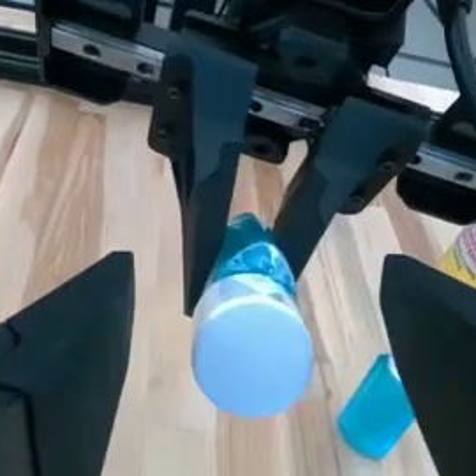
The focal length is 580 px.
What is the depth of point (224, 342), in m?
0.106
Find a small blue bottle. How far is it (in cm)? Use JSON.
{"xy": [374, 420], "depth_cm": 34.1}
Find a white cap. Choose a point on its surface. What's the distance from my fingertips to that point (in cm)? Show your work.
Where the fingertips would meet: pixel (260, 275), depth ≈ 10.9 cm
White cap: pixel (252, 346), depth ≈ 10.6 cm
Forward = object depth - fingertip depth = 10.6 - 10.9 = -0.3 cm
Right of the fingertips ≈ -0.2 cm
Down from the fingertips ≈ 1.3 cm
Distance = sqrt(forward^2 + right^2 + down^2) = sqrt((-0.3)^2 + (-0.2)^2 + 1.3^2) = 1.3 cm
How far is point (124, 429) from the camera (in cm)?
33.6
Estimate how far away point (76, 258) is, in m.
0.427
